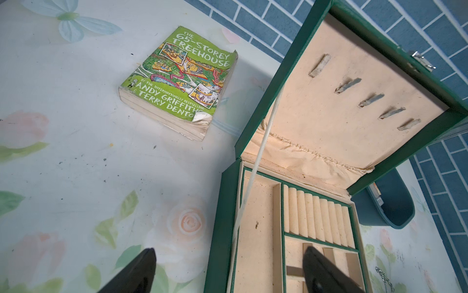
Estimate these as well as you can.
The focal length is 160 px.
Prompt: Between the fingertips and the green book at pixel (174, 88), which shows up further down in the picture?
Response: the fingertips

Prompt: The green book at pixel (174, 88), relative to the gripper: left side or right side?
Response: left

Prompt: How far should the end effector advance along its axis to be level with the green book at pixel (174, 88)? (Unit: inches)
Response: 8.3

